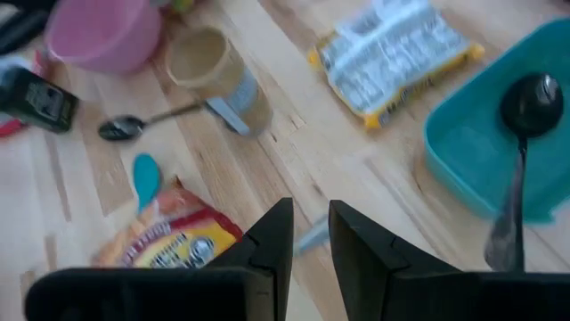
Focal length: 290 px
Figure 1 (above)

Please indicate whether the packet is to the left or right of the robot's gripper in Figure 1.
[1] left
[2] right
[2]
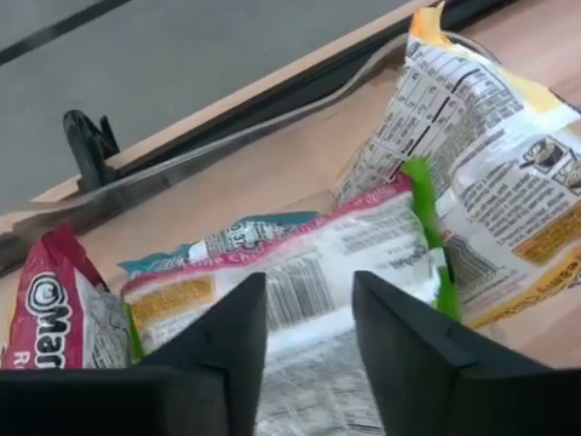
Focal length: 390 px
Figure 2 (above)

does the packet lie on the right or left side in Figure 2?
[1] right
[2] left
[1]
